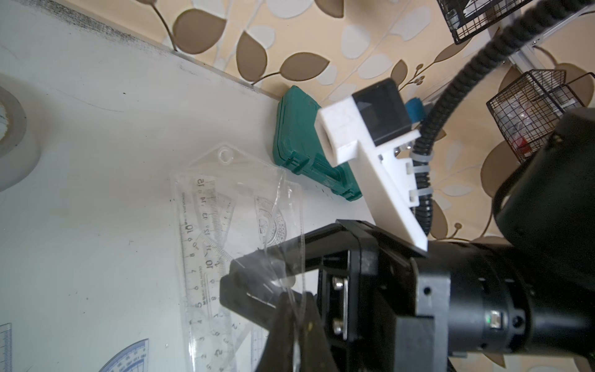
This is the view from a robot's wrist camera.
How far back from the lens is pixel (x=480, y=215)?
567 mm
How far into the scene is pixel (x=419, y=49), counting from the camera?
506 mm
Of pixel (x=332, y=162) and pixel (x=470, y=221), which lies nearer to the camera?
pixel (x=332, y=162)
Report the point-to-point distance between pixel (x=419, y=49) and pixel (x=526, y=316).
584 mm
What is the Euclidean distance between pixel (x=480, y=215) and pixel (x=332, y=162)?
658 mm
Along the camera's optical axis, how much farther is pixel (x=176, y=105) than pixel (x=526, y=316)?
242 mm
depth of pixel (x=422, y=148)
116 mm
